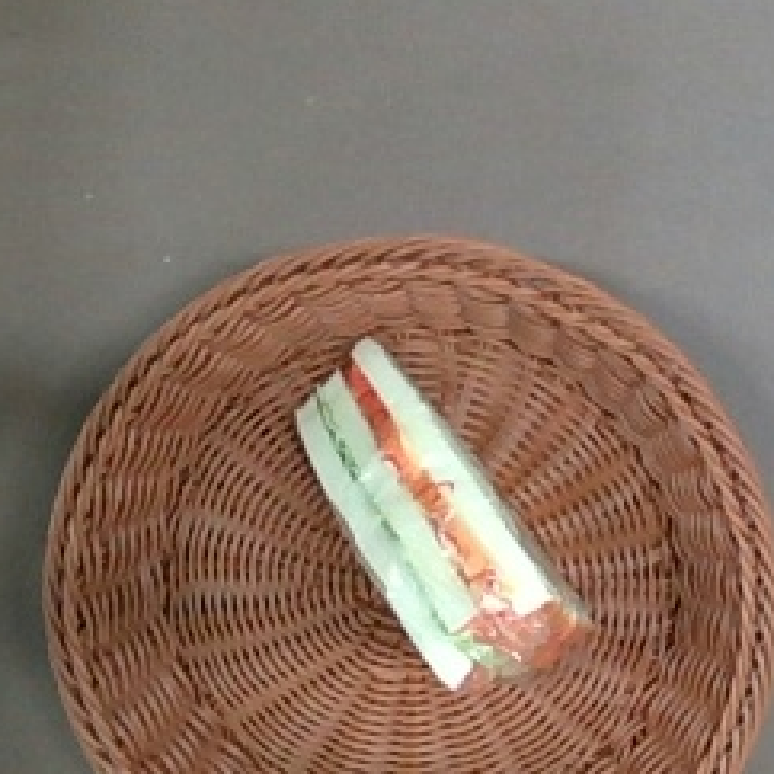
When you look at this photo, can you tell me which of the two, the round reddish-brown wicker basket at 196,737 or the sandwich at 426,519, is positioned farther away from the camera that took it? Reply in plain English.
Between the round reddish-brown wicker basket at 196,737 and the sandwich at 426,519, the object deeper in the scene is the round reddish-brown wicker basket.

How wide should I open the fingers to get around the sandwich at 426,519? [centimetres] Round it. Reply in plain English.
To fit around the sandwich at 426,519, the fingers should spread 5 centimetres.

